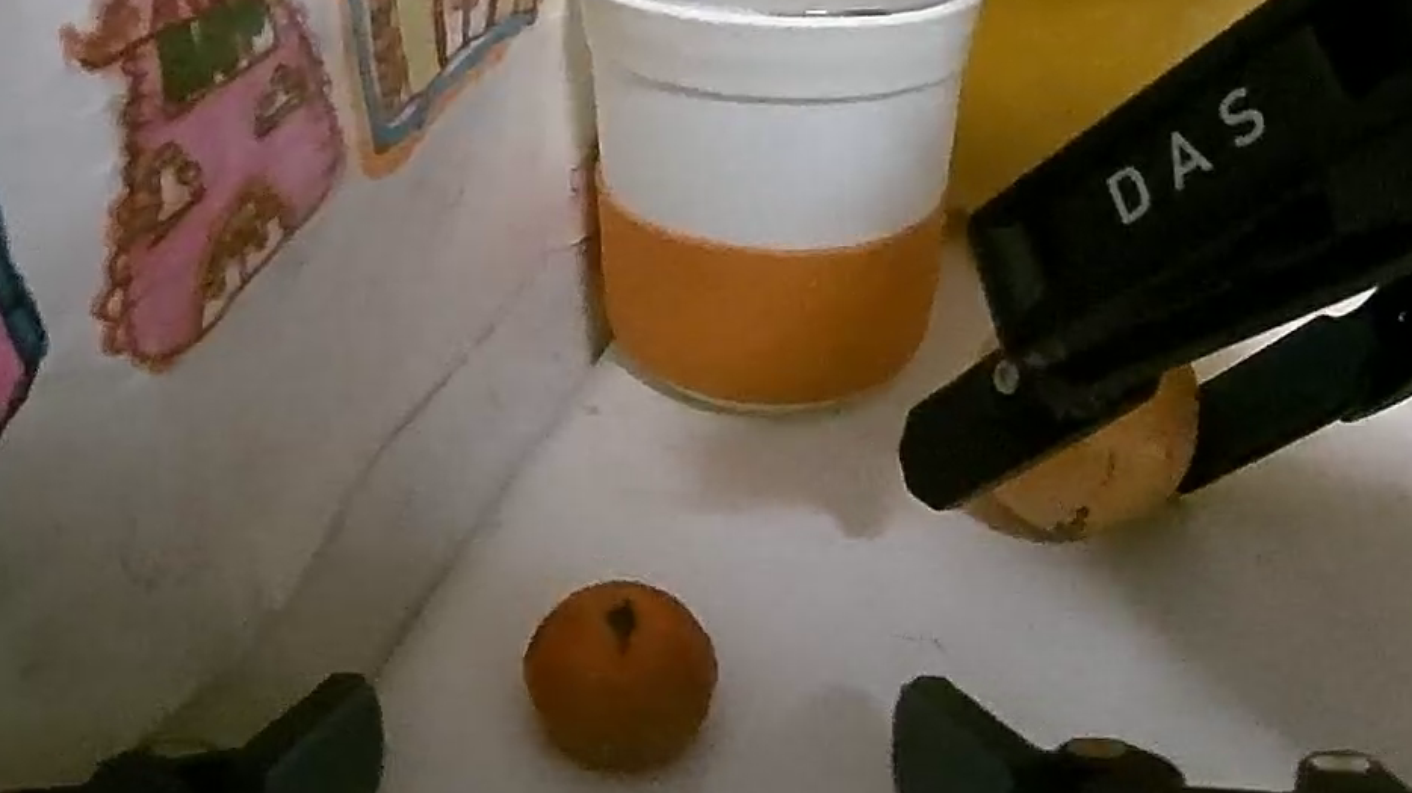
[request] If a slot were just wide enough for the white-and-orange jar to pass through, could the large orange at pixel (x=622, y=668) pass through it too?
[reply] yes
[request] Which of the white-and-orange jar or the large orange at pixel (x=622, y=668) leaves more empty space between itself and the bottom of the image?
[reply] the white-and-orange jar
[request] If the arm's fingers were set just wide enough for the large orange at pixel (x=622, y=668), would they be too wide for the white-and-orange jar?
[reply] no
